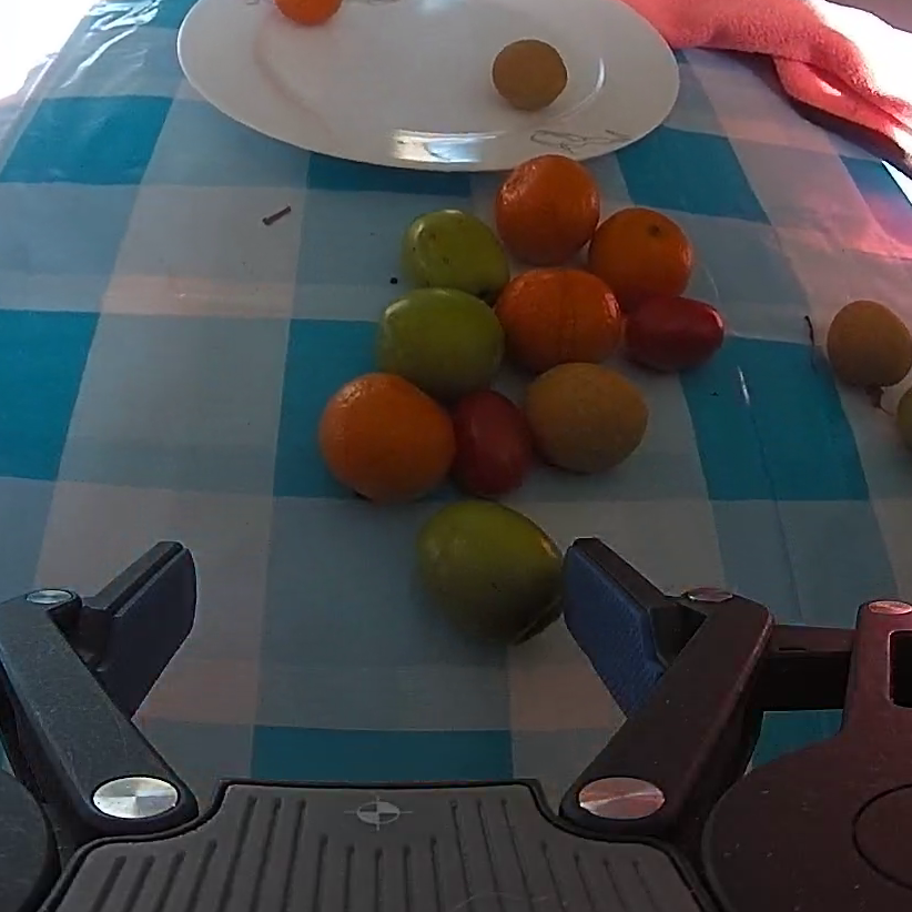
Jaw opening for the brownish fruit at (530, 74)?
Options: 6 centimeters | 3 centimeters
-> 3 centimeters
When you look at this picture and think about how far things are from the camera, which would you say is nearer, the brownish fruit at (530, 74) or the green fruit at (488, 568)?
Options: the green fruit | the brownish fruit
-> the green fruit
What distance is the pink towel from the camera at?
Options: 33 centimeters | 9 centimeters | 14 centimeters | 21 centimeters
-> 33 centimeters
